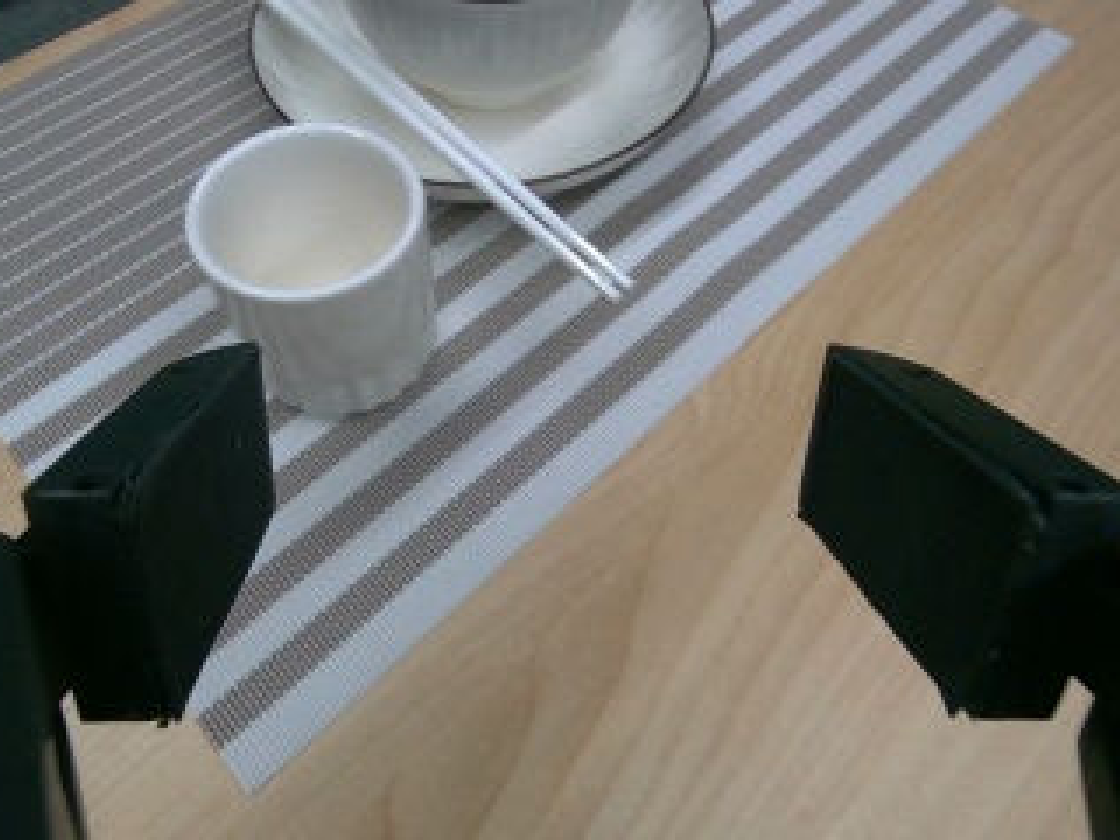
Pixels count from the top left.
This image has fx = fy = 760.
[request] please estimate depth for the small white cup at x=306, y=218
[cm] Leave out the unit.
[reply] 23.8
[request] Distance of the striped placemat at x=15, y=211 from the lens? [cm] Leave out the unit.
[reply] 29.7
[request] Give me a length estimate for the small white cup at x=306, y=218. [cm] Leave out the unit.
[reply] 8.5
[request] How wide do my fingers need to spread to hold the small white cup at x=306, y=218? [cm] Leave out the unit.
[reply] 5.9
